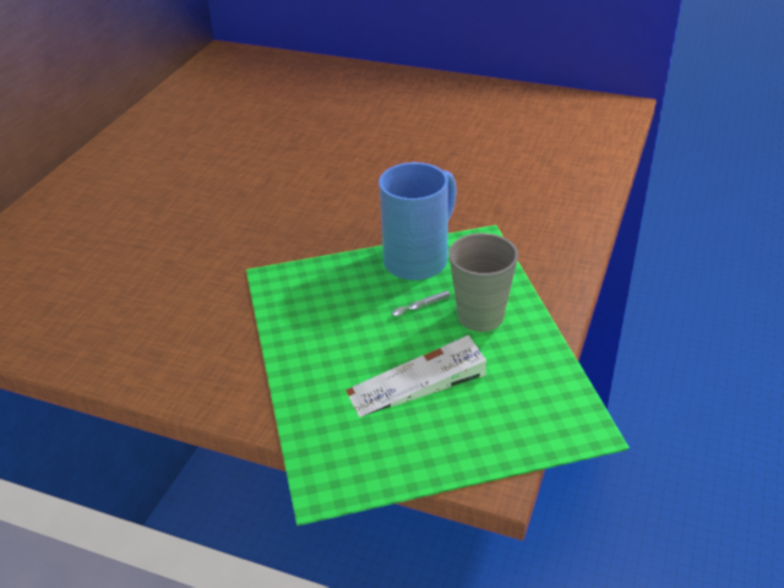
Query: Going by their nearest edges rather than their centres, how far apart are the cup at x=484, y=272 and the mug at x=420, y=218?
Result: about 5.2 cm
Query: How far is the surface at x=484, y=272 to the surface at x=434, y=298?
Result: about 6.4 cm
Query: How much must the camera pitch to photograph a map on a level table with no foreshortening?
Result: about 50 degrees
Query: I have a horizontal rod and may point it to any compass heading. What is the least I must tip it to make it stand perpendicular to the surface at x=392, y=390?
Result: about 81 degrees
